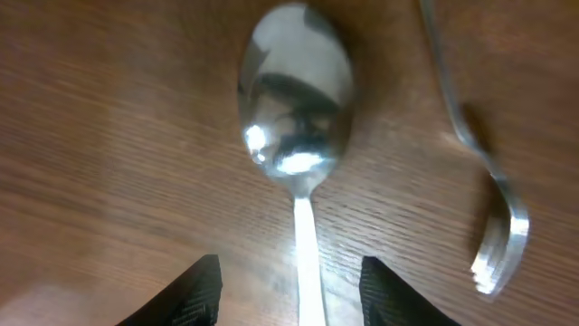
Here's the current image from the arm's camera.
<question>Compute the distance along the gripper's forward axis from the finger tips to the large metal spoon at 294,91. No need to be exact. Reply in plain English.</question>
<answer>Along the tool axis, the large metal spoon at 294,91 sits beyond the tool tip by 0.03 metres.</answer>
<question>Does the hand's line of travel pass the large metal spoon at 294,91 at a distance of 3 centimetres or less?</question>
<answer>no</answer>
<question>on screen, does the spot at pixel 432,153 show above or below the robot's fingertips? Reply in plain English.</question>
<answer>In the 2D image, the spot at pixel 432,153 is above the robot's fingertips.</answer>
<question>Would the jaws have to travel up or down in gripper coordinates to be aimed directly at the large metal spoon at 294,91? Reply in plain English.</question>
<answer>In the gripper's own frame, the vertical direction toward the large metal spoon at 294,91 is up.</answer>
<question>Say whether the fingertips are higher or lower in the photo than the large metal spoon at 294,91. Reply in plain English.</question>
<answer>The fingertips are lower in the photo.</answer>
